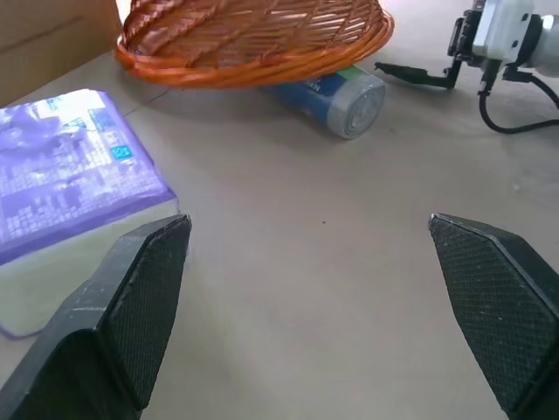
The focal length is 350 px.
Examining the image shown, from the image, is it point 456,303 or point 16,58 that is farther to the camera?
point 16,58

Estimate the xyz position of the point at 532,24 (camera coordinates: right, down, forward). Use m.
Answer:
(0.213, -0.157, 0.286)

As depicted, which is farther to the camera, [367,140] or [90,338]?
[367,140]

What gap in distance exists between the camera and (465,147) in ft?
0.969

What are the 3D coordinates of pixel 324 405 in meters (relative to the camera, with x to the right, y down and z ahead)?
(0.021, 0.089, 0.157)

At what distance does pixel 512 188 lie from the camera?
0.863 feet

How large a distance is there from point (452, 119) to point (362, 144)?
3.92 inches

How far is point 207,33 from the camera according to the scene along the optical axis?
0.927 feet

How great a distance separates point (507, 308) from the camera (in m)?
0.068

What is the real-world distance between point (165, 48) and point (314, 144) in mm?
154

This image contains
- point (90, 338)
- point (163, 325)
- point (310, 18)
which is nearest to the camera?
point (90, 338)

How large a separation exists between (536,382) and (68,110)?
0.756 ft

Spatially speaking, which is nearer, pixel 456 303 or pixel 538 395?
pixel 538 395

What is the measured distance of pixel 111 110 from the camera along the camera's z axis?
19.8 cm

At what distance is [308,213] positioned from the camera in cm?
24.0

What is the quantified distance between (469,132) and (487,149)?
0.079 feet

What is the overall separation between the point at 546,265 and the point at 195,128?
0.277 meters

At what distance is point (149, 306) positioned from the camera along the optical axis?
0.231 feet

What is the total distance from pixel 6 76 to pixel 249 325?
0.307 m

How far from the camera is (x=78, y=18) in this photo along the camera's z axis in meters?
0.329

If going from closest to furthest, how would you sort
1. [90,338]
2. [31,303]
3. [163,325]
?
[90,338] → [163,325] → [31,303]

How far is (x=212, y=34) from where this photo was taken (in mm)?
281

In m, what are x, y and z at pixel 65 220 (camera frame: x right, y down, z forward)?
(-0.090, 0.004, 0.144)
